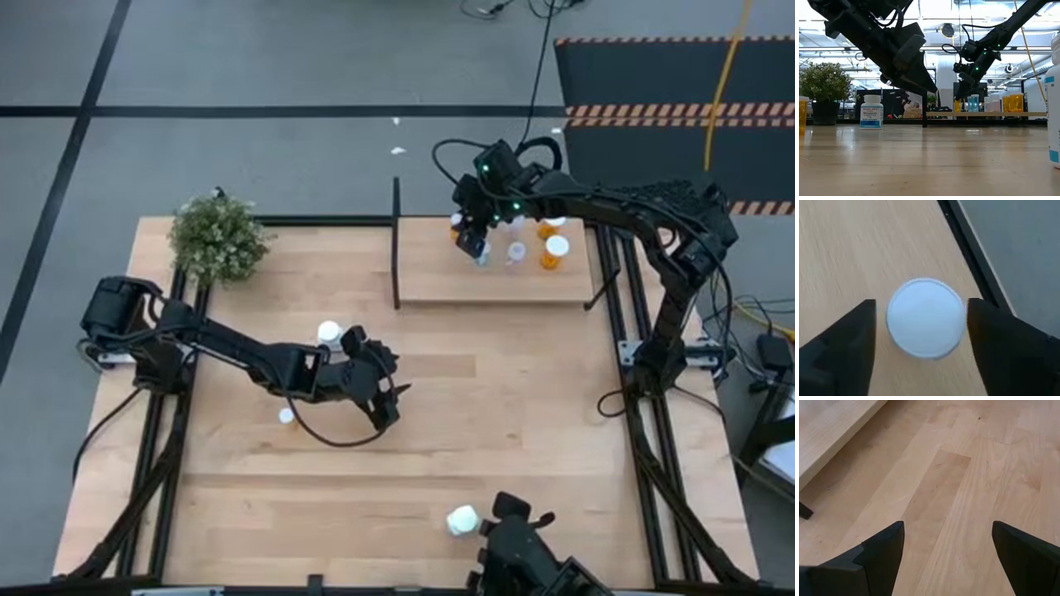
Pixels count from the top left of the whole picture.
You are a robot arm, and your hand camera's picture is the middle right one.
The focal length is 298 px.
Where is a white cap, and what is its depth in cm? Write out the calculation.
Position in the image: (925, 318)
Edge pixels: (926, 278), (926, 359)
Size in the image = 359 - 278 = 81 px
Physical size ~ 2.5 cm
Distance = focal length * physical size / size in the image = 298 * 2.5 / 81 = 9.2 cm
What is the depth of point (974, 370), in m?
0.149
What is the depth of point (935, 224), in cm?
17.2
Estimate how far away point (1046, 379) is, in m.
0.060
